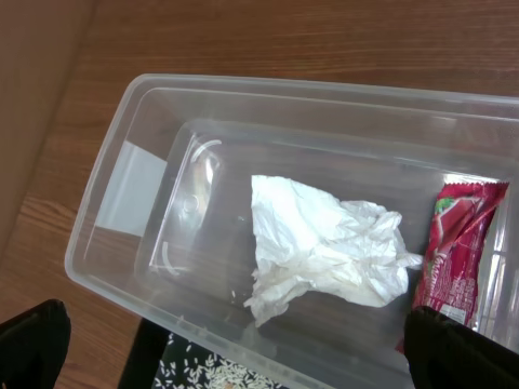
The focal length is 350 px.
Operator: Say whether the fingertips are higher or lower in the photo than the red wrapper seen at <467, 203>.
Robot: Lower
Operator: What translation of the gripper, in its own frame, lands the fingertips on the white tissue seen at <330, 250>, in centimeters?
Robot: 7.1 cm to the right / 8.5 cm down / 15.4 cm forward
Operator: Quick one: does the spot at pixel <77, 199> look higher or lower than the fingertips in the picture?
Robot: Higher
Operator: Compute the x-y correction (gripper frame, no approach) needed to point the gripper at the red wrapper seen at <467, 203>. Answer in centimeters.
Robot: 16.7 cm to the right / 4.5 cm down
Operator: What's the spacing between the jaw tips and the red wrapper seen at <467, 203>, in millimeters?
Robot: 232 mm
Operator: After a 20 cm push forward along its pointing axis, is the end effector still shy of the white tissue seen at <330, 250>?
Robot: No
